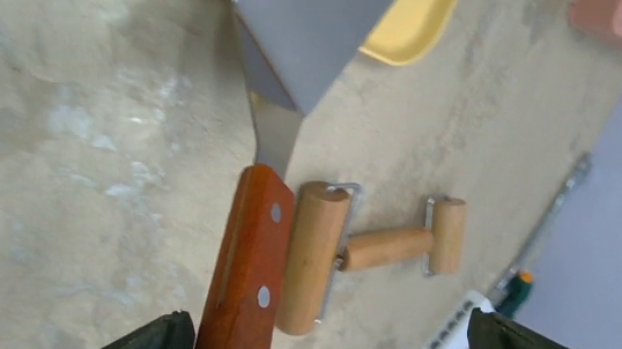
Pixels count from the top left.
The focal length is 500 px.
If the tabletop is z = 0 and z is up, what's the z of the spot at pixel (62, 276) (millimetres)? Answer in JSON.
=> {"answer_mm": 0}
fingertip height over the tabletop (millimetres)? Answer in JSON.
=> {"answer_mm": 136}
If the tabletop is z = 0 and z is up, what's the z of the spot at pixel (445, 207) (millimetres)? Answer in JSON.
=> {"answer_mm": 22}
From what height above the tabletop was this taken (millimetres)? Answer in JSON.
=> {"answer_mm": 213}
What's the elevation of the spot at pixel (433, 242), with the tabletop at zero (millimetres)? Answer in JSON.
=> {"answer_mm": 25}
